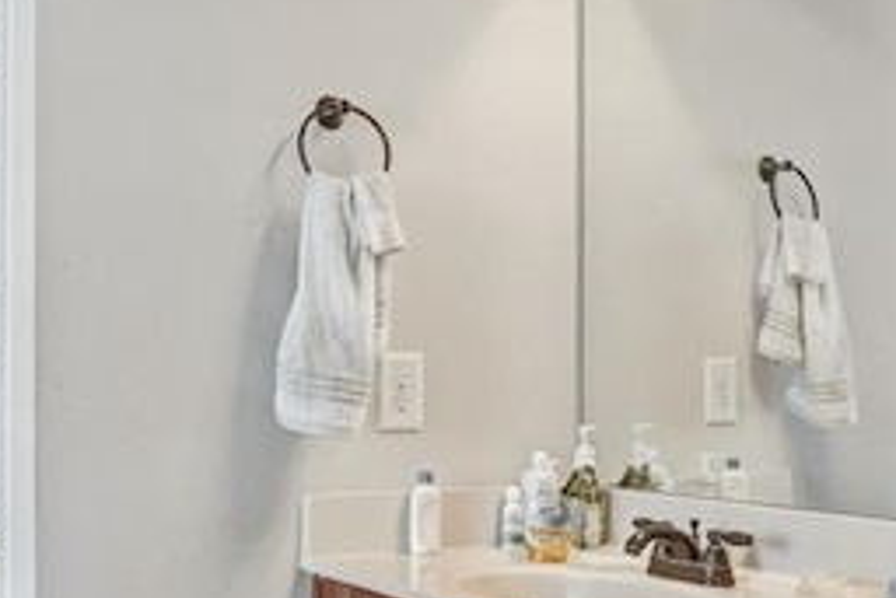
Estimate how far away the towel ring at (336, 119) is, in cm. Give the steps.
Endpoints: (294, 138), (391, 138)
True size ≈ 15.9 cm
Size in the image = 391 - 294 = 97 px
Focal length ≈ 1150 px
Depth = focal length * true size / size in the image = 1150 * 15.9 / 97 = 188.5 cm
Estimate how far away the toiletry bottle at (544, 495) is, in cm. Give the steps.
Endpoints: (540, 450), (542, 529)
True size ≈ 13.3 cm
Size in the image = sqrt((542 - 540)^2 + (529 - 450)^2) = 79 px
Depth = focal length * true size / size in the image = 1150 * 13.3 / 79 = 193.6 cm
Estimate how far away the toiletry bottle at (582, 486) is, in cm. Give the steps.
Endpoints: (579, 426), (597, 547)
True size ≈ 21.3 cm
Size in the image = sqrt((597 - 579)^2 + (547 - 426)^2) = 122 px
Depth = focal length * true size / size in the image = 1150 * 21.3 / 122 = 200.8 cm
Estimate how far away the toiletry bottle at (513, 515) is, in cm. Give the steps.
Endpoints: (510, 484), (510, 554)
True size ≈ 11.9 cm
Size in the image = 554 - 484 = 70 px
Depth = focal length * true size / size in the image = 1150 * 11.9 / 70 = 195.5 cm
